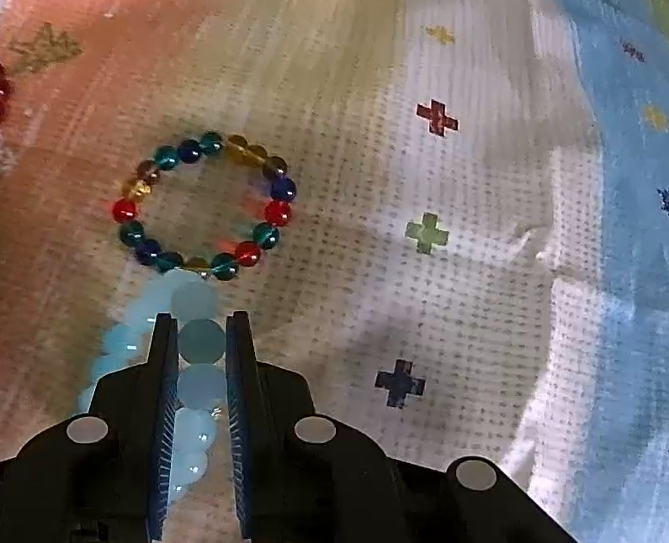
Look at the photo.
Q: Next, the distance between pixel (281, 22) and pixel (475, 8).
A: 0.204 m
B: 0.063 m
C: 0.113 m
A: C
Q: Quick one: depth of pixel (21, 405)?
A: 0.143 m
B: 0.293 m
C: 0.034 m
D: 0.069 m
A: A
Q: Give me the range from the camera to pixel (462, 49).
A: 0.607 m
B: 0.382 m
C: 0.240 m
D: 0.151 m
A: C
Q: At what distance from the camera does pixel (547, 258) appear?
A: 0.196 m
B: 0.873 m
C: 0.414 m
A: A
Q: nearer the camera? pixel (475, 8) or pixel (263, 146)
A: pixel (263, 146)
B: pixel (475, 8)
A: A
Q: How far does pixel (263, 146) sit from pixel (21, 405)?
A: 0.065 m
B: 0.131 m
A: B
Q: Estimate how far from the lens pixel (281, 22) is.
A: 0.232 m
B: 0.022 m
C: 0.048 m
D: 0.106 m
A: A
